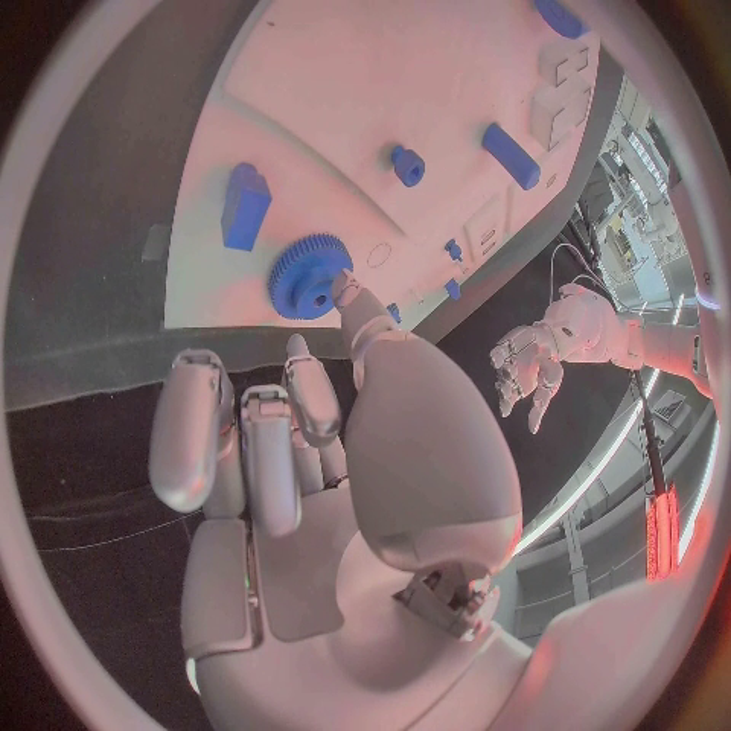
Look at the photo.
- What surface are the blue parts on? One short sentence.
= They are on a pale, whitish board or tabletop.
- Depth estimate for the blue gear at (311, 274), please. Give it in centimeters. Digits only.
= 12.2
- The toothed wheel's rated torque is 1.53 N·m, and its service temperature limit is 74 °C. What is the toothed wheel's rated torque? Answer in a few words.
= 1.53 N·m
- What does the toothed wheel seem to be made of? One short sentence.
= It seems to be made of plastic.
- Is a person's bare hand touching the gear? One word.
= No
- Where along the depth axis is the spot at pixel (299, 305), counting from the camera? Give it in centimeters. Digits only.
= 12.9
